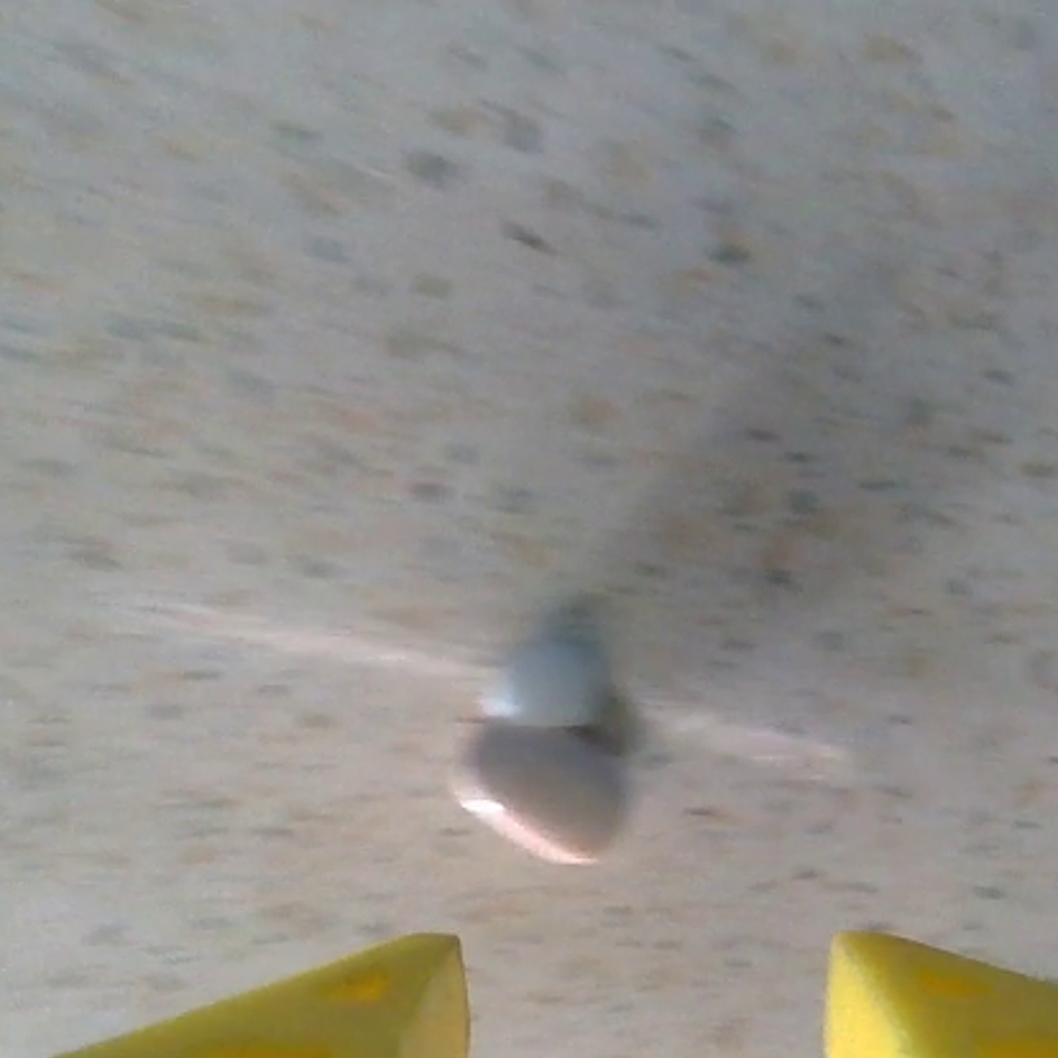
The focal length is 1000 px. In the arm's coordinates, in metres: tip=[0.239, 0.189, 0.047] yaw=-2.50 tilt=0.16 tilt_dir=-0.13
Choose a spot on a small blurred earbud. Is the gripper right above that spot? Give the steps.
Small blurred earbud: pixel (553, 757)
Going straight down, the gripper lands at: (676, 784)
Gap right in the picture ≈ -0.016 m
Gap up in the picture ≈ 0.004 m
Picture right, in the arm's axes = (cos(yaw), sin(yaw)) = (cos(-2.50), sin(-2.50)) = (-0.801, -0.598)
Picture up, in the arm's axes = (-sin(yaw), cos(yaw)) = (0.598, -0.801)
Move = gap right * picture right + gap up * picture up = -0.016 * (-0.801, -0.598) + 0.004 * (0.598, -0.801) = (0.015, 0.006) m
New position = tip + move = (0.239, 0.189) + (0.015, 0.006) = (0.254, 0.195) m
Length of the move = sqrt(0.015^2 + 0.006^2) = 0.016 m
Lined up (within 0.02 m)? 0.016 < 0.02, so yes
